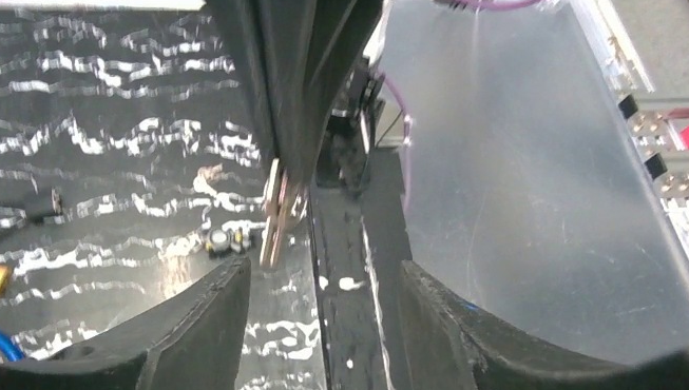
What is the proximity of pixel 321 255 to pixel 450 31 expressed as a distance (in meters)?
0.449

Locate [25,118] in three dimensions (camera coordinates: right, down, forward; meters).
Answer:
(-0.408, -0.098, 0.568)

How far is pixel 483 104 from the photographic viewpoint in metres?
0.698

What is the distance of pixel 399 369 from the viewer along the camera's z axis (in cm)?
49.8

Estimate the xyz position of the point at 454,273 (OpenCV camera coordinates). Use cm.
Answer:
(13.4, 9.7, 56.2)

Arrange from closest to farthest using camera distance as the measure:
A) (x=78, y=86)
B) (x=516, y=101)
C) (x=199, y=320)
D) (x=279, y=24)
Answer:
(x=199, y=320), (x=279, y=24), (x=78, y=86), (x=516, y=101)

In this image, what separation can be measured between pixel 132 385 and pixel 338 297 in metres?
0.477

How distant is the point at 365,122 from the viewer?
62.1 centimetres

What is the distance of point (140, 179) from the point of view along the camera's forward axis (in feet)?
1.819

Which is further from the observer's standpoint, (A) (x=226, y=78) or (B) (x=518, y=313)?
(A) (x=226, y=78)

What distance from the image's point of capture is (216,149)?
1.940ft

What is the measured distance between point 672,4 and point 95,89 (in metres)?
2.583

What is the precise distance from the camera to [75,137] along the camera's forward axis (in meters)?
0.567

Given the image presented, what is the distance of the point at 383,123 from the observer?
2.110ft

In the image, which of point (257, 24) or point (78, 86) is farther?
point (78, 86)

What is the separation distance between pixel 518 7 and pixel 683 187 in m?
0.391

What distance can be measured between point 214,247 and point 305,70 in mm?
396

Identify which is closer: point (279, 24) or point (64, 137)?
point (279, 24)

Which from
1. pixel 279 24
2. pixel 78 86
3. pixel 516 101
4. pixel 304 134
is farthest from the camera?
pixel 516 101

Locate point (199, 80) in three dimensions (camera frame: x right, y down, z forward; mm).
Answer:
(-203, -160, 637)

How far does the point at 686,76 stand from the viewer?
1.992 m

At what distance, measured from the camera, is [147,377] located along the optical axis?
0.214 ft

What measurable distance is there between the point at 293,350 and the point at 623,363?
0.393m
